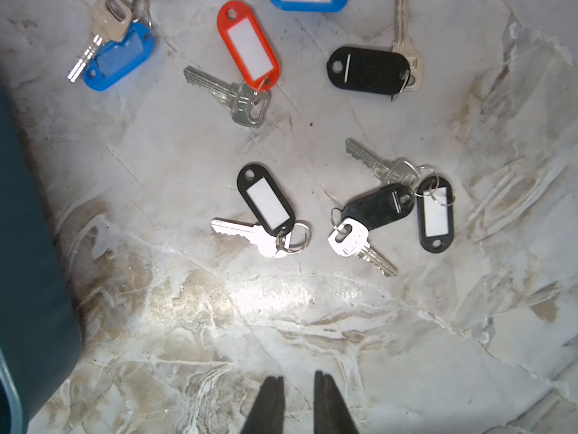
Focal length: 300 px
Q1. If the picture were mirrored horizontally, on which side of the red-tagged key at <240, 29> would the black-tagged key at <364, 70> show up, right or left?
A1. left

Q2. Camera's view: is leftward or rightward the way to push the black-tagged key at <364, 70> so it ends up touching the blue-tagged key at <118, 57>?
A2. leftward

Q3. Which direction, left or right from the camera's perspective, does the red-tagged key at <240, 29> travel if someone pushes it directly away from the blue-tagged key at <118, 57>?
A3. right

